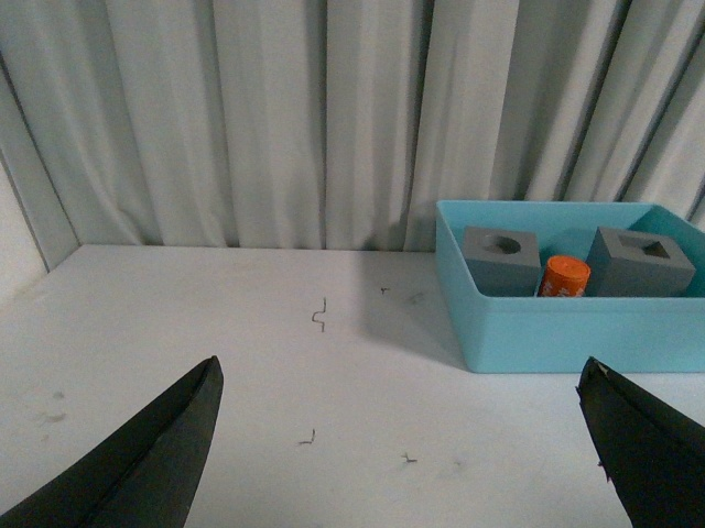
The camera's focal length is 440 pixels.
Operator: From fingertips to the blue box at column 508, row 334, what's the distance? I need it in centimetres.
Robot: The fingertips are 35.6 cm from the blue box.
